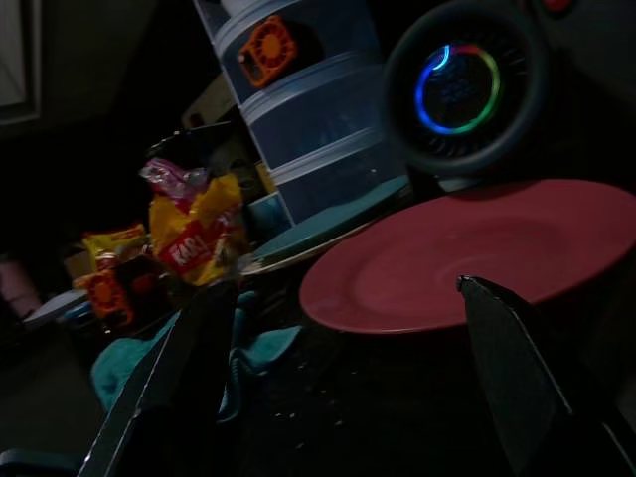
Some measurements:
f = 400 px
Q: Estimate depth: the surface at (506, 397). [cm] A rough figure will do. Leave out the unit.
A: 8
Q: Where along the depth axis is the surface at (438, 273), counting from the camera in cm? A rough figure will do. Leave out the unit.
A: 27
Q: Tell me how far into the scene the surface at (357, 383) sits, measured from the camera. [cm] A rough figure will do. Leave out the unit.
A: 22
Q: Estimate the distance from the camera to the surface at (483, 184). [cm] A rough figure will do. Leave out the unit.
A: 35
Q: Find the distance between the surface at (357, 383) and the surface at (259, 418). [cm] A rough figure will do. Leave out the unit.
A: 6
